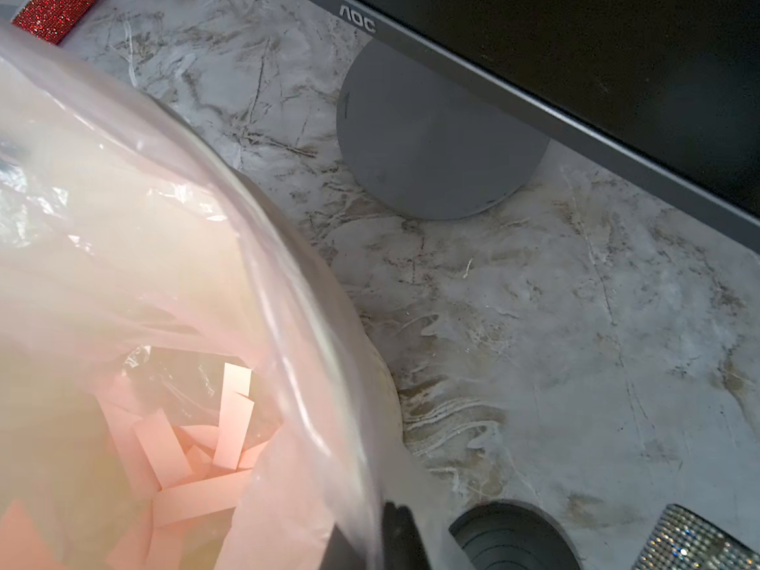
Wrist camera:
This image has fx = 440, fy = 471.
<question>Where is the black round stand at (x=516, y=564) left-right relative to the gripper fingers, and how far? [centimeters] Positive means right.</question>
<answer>10.6</answer>
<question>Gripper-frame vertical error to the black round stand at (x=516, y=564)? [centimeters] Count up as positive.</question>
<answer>-24.1</answer>
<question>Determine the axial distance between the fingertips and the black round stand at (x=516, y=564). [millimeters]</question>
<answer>147</answer>
